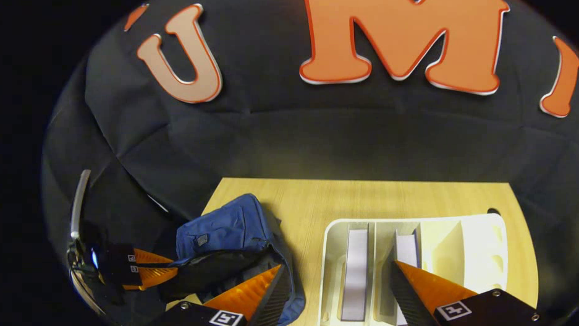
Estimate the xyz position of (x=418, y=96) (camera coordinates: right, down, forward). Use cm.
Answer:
(21.6, -14.1, 28.0)

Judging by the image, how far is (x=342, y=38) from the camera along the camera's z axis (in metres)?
0.23

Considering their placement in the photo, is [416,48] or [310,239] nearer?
[416,48]

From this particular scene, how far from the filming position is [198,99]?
42.1 cm

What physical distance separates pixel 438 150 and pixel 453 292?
0.43 metres

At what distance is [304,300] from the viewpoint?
356 millimetres

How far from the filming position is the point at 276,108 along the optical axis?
1.326 feet

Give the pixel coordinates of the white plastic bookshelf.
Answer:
(329, 278)

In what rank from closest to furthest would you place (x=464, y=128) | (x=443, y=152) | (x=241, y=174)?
(x=464, y=128) < (x=443, y=152) < (x=241, y=174)

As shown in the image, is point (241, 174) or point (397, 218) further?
point (241, 174)

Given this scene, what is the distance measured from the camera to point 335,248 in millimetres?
362

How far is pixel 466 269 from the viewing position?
180 millimetres

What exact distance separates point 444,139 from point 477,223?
0.722 feet

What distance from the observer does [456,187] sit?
455 mm

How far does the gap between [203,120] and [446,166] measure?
0.66 metres

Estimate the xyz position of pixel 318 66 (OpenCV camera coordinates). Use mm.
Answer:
(38, -180, 290)

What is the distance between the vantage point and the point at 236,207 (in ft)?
1.65
